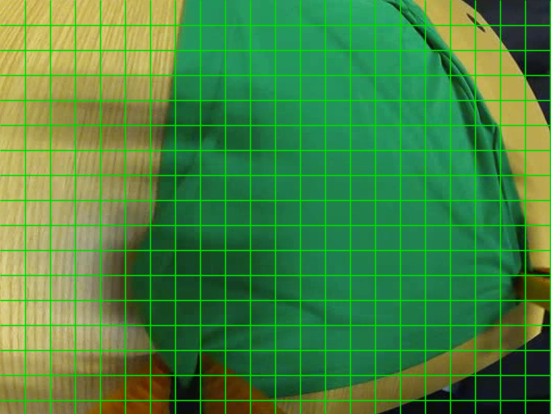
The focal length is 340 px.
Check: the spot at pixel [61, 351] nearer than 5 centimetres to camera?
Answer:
Nope
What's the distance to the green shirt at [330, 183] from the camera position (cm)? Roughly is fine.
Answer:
17
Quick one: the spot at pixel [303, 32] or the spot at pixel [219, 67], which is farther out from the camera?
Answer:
spot at pixel [303, 32]
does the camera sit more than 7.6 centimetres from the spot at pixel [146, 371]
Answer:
Yep
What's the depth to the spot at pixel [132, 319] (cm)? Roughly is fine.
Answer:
12
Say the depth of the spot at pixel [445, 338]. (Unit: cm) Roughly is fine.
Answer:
20
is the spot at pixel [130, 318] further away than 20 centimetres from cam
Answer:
Nope
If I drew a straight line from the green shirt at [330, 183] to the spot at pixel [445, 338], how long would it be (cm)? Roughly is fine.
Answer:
15
